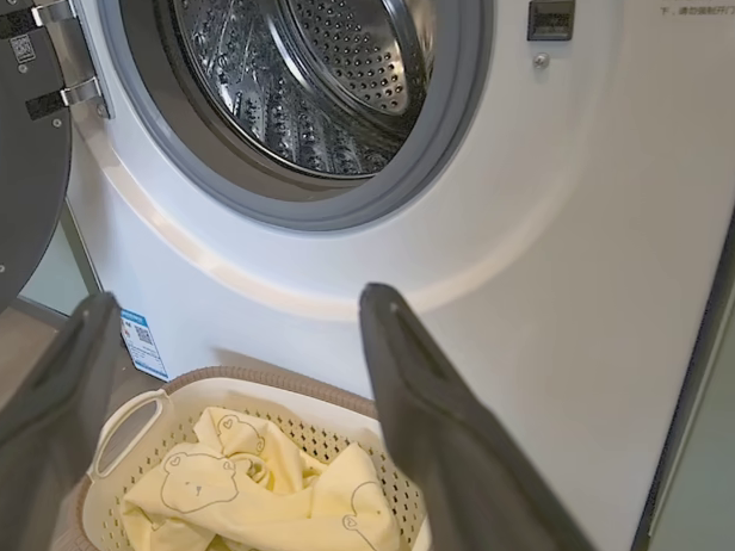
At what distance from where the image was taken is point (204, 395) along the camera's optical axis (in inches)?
24.35

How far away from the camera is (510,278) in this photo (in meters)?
0.427

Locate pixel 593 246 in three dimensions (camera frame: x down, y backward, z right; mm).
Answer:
(-18, -388, 132)

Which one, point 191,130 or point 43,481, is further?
point 191,130

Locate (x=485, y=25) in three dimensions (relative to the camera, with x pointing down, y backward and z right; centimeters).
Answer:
(-14.7, -36.2, 6.6)

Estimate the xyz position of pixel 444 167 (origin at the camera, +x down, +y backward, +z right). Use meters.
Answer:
(-0.075, -0.425, 0.050)

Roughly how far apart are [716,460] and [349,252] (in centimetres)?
29.4

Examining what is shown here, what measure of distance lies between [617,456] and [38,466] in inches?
18.73

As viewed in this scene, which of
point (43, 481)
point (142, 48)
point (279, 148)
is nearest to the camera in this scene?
point (43, 481)

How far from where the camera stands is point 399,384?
0.088 m

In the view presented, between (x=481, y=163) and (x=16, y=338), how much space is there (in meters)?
0.912

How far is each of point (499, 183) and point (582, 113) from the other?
0.227 feet

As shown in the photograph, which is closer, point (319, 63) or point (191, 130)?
point (191, 130)

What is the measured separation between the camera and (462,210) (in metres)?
0.437

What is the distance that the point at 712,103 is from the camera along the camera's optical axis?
31.9 cm

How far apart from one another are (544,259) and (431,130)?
0.366ft

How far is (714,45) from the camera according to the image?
30.5 centimetres

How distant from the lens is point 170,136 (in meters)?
0.537

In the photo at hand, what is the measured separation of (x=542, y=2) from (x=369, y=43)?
47.8 cm

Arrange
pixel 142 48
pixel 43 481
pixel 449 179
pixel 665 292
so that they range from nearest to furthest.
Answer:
pixel 43 481, pixel 665 292, pixel 449 179, pixel 142 48

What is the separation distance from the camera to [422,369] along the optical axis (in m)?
0.090

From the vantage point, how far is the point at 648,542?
0.519 metres
